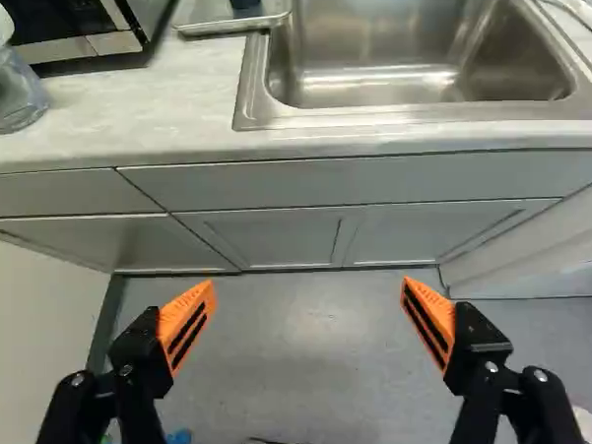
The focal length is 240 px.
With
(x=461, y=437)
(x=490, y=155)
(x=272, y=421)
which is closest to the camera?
(x=461, y=437)

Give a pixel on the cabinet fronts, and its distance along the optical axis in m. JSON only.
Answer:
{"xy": [279, 239], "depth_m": 0.730}

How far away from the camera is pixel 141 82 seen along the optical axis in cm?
43.4

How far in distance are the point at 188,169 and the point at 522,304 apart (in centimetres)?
137.9

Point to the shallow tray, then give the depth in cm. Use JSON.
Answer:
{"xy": [214, 27], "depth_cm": 46.2}

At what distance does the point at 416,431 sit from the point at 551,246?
797 mm

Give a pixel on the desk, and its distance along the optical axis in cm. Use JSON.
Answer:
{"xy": [139, 115], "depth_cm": 40.0}

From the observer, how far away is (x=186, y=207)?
52.8 centimetres

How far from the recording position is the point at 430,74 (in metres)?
0.660

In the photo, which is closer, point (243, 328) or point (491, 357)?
point (491, 357)

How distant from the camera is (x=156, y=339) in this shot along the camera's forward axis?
11.8cm

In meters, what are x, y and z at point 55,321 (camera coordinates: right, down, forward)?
(-0.832, 0.345, 0.824)

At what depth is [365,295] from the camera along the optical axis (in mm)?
1028

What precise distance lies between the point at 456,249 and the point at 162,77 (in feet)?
3.196

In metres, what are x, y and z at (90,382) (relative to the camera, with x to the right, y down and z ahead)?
(-0.091, 0.071, 0.103)

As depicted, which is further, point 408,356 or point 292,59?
point 408,356

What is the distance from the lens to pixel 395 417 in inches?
33.28

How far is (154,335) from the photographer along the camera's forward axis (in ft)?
0.384

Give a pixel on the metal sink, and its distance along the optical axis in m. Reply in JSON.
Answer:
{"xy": [407, 57], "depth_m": 0.641}

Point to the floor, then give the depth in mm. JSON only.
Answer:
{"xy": [303, 367], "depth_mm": 933}

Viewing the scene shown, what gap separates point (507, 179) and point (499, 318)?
2.807 feet

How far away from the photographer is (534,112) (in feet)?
1.125
